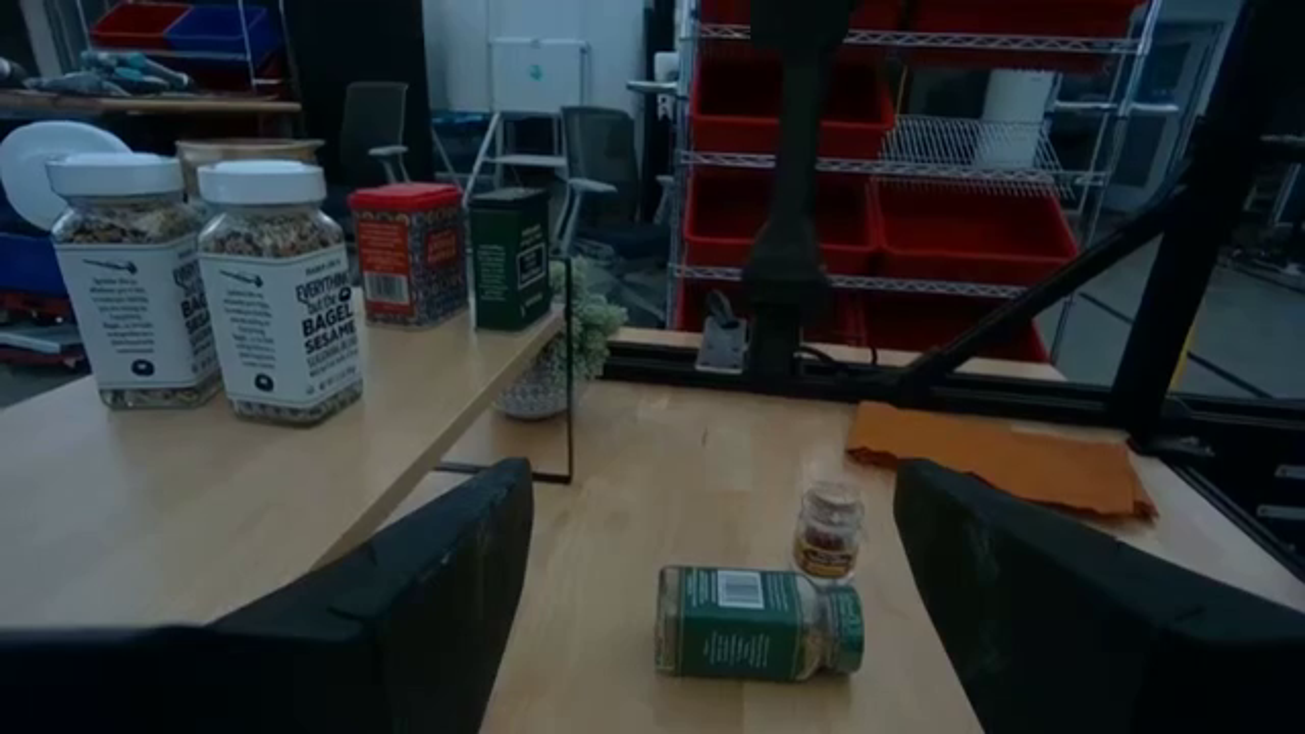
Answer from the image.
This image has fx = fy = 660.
Could you tell me whether the green-lidded jar at <759, 624> would fit into a gap 24 millimetres wide? (yes/no)
=> no
What's the depth to the barcode label at <737, 582>? Answer in millimetres. No need to be exact.
=> roughly 356 millimetres
The green-lidded jar at <759, 624> — how long is it? Answer in millimetres. No need to be exact.
=> roughly 105 millimetres
